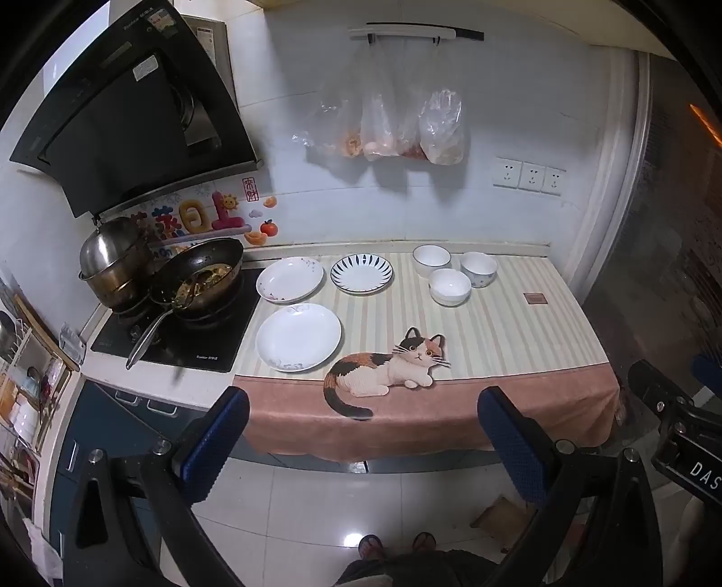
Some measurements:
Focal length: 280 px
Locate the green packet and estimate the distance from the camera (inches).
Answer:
This photo doesn't show any green packet.
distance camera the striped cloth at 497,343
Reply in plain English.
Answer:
I'd estimate 24.8 in.
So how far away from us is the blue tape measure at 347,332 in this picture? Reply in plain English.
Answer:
I don't see any blue tape measure in this image.
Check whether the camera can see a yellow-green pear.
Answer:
no
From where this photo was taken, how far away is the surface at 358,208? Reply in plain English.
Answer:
It's about 32.6 in away.
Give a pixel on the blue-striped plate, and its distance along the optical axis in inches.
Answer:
361,273, 33.6 in
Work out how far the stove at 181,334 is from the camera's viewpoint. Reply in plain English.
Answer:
Depth: 27.6 in.
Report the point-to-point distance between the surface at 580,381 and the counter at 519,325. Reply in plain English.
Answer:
About 9.2 in apart.
